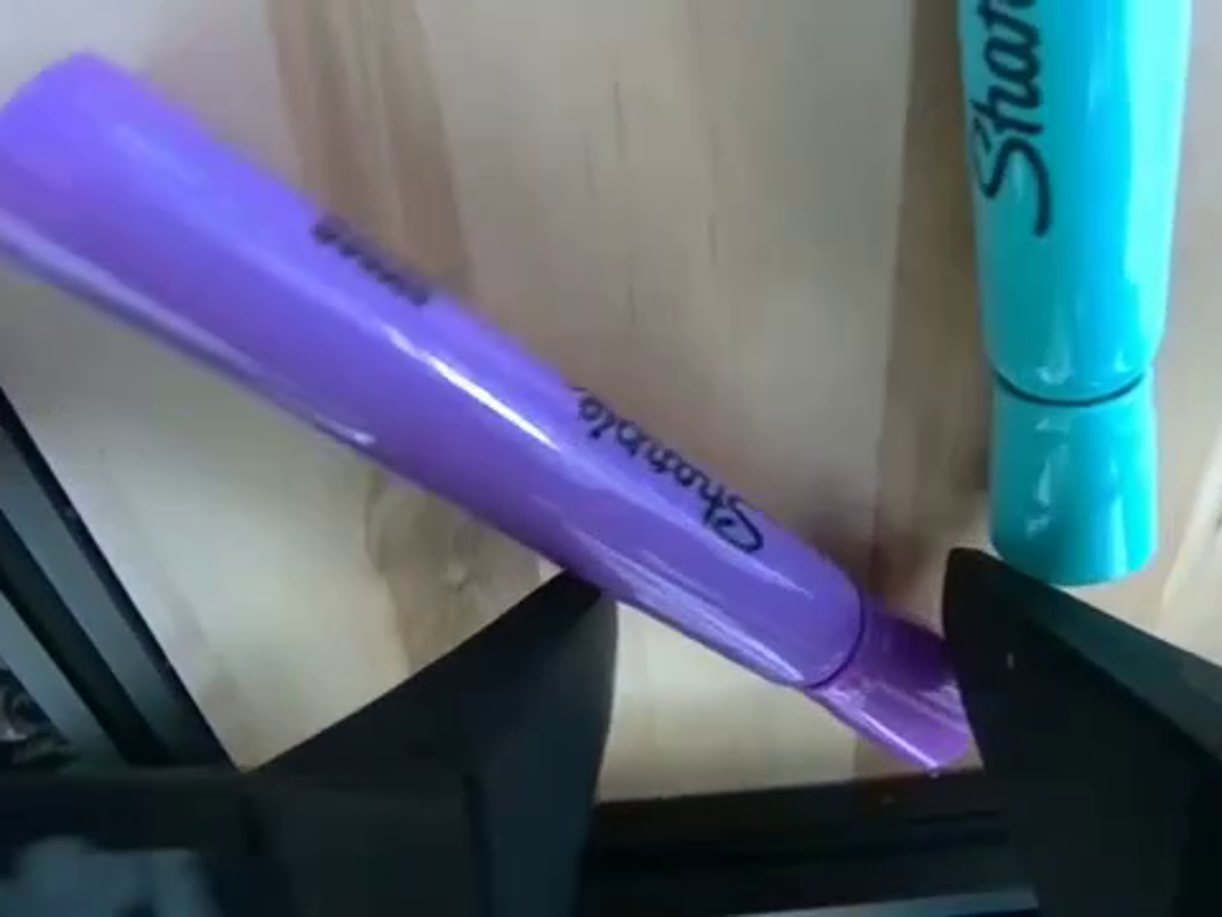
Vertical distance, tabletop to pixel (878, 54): 0 mm
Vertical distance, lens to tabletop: 76 mm
